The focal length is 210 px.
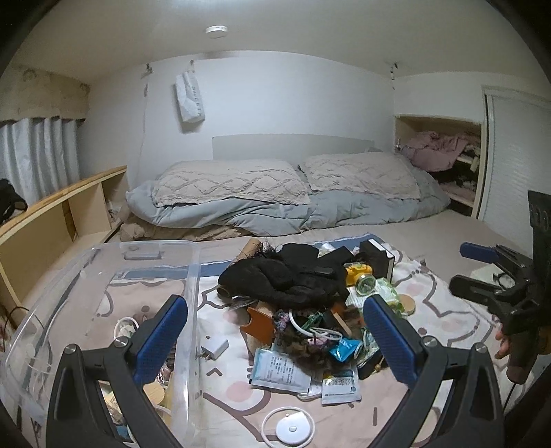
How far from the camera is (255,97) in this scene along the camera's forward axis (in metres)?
1.02

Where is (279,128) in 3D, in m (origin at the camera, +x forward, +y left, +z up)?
(1.137, -0.036, 0.637)

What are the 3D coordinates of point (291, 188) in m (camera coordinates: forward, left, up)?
(0.875, -0.077, 0.200)

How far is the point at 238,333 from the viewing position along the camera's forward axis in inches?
16.03

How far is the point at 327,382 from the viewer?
27.4 centimetres

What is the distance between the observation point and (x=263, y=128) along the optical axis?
3.659 feet

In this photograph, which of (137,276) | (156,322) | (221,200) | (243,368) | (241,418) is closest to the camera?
(156,322)

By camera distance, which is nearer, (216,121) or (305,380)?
(305,380)

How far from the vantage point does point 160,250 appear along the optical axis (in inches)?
14.56

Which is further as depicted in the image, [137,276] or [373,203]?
[373,203]

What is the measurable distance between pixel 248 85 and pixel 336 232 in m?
0.94

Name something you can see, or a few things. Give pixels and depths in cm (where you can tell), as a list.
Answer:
- white charger plug (215,348): 34.7 cm
- ring (288,427)
- green glass jar (365,286)
- clear plastic bin (191,275)
- patterned blanket (440,299): 40.5 cm

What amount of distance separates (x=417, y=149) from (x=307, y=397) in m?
1.60

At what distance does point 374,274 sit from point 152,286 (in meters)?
0.58

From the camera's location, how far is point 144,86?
0.81 metres

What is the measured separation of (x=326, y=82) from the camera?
41.85 inches

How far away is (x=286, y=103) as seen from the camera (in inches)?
42.51

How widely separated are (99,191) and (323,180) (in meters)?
1.05
